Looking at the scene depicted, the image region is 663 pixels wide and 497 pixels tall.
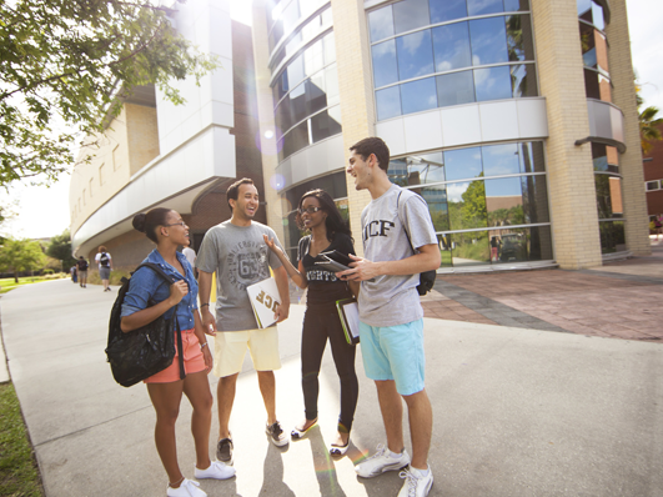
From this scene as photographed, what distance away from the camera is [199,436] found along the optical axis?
202 cm

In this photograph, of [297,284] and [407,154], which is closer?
[297,284]

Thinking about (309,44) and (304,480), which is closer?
(304,480)

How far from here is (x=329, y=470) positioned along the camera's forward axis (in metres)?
2.16

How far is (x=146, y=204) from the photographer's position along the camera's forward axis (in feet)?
45.2

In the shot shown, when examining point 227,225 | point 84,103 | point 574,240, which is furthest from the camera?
point 574,240

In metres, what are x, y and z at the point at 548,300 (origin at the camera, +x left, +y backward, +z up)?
(-3.76, -6.60, -0.92)

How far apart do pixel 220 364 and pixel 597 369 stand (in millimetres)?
3403

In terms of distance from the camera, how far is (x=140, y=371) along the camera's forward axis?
169cm

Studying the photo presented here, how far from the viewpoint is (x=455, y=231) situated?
433 inches

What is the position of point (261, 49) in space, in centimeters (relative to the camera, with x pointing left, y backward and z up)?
(339, -1603, 936)

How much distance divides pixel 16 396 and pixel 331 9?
13.8 meters

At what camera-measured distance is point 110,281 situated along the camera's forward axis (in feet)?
59.2

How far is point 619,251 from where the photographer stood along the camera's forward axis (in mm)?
12630

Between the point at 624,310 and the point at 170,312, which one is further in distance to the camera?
the point at 624,310

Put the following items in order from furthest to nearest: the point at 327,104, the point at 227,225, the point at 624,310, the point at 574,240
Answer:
the point at 327,104 → the point at 574,240 → the point at 624,310 → the point at 227,225

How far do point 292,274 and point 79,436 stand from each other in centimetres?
215

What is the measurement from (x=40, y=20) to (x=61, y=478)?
4.21m

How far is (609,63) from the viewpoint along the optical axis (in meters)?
14.3

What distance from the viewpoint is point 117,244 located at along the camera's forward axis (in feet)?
75.0

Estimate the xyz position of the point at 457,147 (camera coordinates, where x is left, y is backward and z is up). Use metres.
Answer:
(-3.72, -11.03, 3.05)

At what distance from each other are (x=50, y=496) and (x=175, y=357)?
1.16 meters

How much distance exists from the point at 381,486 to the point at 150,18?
500 cm
